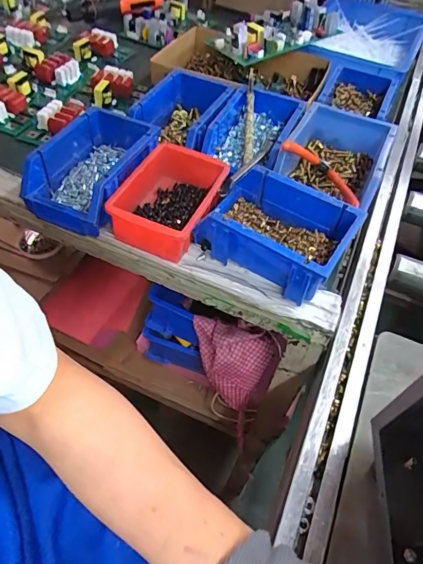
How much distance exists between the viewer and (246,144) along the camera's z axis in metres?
0.558

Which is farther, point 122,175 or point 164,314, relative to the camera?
point 164,314

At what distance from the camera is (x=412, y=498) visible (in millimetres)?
328

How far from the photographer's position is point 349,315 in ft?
1.557

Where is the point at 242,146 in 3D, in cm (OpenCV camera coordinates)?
(4.3, -19.1, 57.0)

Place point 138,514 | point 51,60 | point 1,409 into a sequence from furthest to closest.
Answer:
point 51,60 → point 1,409 → point 138,514

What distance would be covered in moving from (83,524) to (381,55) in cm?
92.8

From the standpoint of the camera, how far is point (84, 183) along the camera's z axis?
20.04 inches

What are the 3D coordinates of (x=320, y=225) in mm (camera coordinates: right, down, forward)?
(125, -65, 463)

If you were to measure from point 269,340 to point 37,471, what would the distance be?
35.6 cm

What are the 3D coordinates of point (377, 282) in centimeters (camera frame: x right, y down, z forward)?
(21.3, 0.0, 52.0)

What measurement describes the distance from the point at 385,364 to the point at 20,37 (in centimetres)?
82.5

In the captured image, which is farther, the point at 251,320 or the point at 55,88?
the point at 55,88

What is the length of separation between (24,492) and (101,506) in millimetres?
136

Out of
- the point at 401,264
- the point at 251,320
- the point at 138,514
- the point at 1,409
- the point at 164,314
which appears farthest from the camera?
the point at 164,314

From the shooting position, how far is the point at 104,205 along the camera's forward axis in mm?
442

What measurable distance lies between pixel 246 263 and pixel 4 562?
1.207ft

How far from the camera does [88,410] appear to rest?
0.315m

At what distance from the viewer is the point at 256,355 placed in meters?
0.615

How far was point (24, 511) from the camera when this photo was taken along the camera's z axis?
37.5 cm

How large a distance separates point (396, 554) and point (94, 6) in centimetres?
105.3

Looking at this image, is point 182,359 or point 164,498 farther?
point 182,359

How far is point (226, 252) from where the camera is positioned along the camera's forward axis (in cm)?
47.6
